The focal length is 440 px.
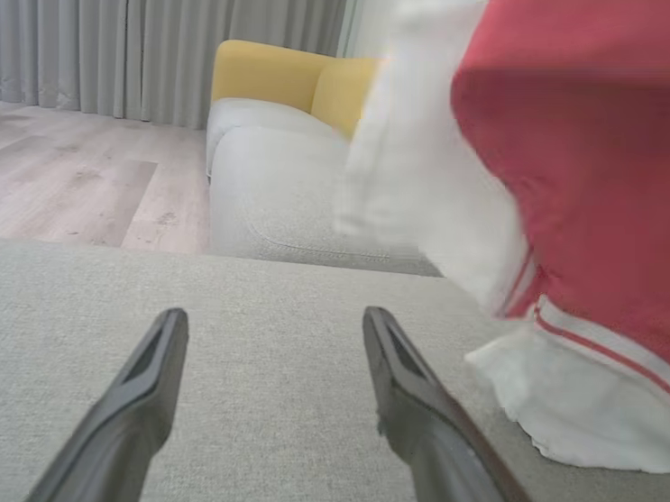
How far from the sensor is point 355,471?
0.725 feet

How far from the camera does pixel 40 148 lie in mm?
2083

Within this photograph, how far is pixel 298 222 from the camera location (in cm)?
69.2

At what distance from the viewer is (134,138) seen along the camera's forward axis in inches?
106.01

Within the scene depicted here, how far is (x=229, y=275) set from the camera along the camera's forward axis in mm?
409

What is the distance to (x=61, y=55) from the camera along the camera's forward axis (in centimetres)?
306.1

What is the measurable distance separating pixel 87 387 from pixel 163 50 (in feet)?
11.829

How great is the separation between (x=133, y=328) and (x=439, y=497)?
27.0cm

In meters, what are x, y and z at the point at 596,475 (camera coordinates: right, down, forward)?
(0.151, 0.130, 0.260)

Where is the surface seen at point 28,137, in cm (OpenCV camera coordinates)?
(-166.5, -63.2, 223.8)

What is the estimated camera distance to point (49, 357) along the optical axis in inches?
9.57

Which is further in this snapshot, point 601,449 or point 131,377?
point 601,449

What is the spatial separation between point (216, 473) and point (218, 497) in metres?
0.013

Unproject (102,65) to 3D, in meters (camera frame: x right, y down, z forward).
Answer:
(-1.722, -1.391, 3.168)

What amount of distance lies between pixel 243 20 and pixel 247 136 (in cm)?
244.7

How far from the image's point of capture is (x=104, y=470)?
0.059 m

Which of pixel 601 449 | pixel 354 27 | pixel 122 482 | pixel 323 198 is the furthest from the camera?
pixel 354 27

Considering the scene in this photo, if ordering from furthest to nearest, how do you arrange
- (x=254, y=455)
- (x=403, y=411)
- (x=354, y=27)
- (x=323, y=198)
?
(x=354, y=27) → (x=323, y=198) → (x=254, y=455) → (x=403, y=411)

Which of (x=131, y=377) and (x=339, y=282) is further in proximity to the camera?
(x=339, y=282)

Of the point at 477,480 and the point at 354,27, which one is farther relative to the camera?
the point at 354,27

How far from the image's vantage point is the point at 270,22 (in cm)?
341.0

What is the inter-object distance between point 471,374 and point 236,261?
0.824 ft

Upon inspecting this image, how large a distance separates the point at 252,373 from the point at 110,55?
3644mm
